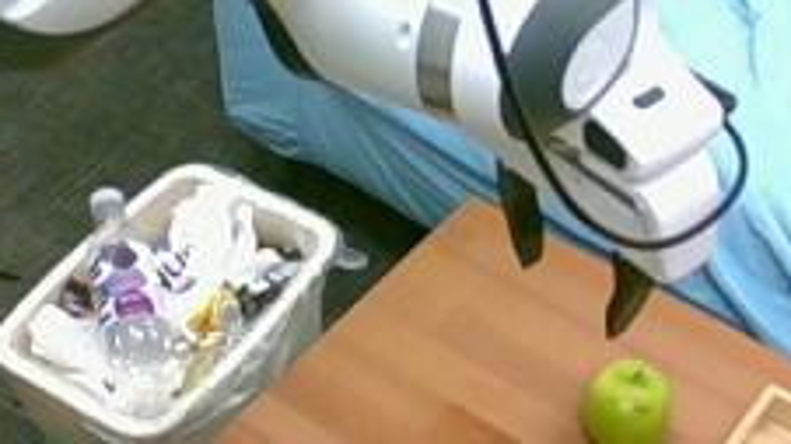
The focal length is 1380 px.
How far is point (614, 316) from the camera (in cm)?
89.2
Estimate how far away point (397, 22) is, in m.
0.676
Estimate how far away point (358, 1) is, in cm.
68.6
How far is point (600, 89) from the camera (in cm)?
69.3
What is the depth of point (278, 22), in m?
0.713
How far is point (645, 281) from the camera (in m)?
0.866
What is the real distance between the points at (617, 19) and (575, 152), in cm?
15.6
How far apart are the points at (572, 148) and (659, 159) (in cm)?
8.9
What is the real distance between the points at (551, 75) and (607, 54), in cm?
4.7
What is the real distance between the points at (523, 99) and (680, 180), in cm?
14.6
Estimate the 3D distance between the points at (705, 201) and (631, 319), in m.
0.141
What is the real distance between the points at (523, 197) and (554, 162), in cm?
7.6
